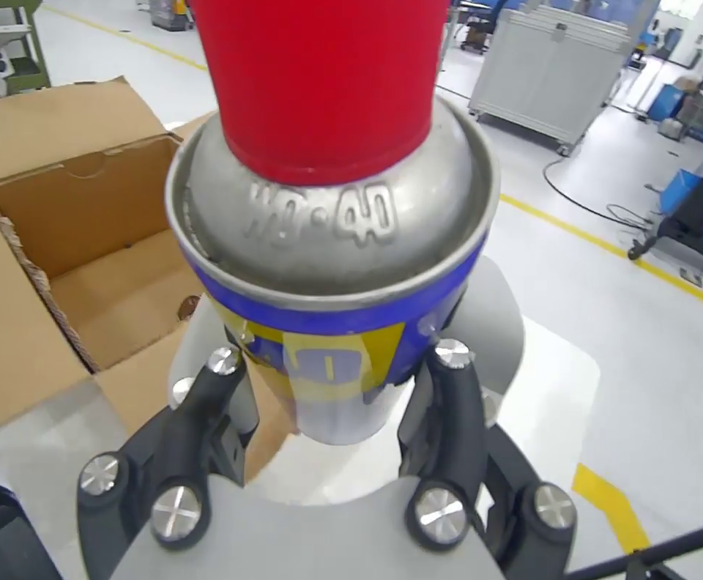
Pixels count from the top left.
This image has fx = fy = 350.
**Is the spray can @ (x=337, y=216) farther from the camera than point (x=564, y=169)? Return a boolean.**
false

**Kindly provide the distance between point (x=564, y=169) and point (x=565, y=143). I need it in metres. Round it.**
Looks like 0.34 metres.

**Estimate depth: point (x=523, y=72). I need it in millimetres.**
Looks like 2864 millimetres.

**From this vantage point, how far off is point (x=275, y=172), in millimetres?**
That's 58 millimetres.

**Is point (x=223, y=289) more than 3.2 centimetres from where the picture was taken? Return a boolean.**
true

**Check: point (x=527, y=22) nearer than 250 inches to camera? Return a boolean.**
true

